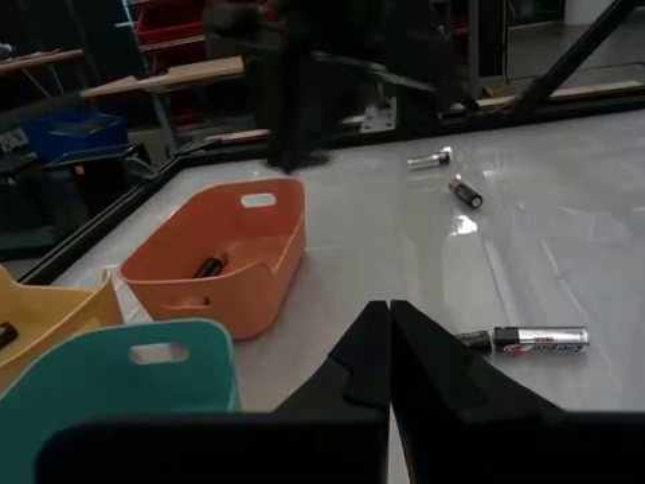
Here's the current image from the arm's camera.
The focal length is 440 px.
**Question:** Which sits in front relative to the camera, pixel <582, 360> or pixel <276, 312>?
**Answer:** Pixel <582, 360>

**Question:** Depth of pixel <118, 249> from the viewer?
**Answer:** About 0.47 meters

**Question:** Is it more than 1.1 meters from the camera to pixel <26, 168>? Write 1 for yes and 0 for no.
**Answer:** 1

